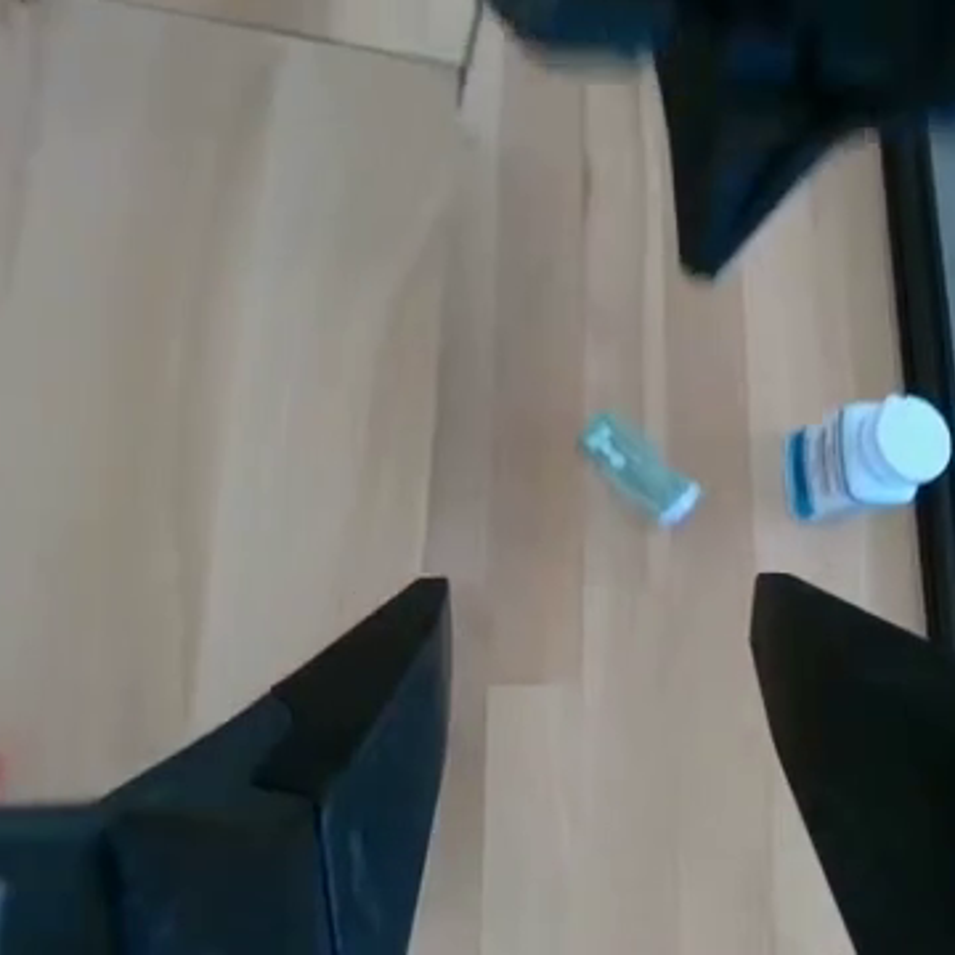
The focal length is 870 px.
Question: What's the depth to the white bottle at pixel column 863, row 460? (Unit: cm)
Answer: approximately 40.0 cm

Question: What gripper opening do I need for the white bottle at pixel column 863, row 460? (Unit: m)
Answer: approximately 0.049 m

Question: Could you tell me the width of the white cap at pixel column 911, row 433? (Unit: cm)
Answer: approximately 3.9 cm

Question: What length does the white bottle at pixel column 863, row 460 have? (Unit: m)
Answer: approximately 0.081 m

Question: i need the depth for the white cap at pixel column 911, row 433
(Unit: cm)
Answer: approximately 39.1 cm

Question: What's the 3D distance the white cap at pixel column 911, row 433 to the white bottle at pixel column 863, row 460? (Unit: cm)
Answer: approximately 2.4 cm

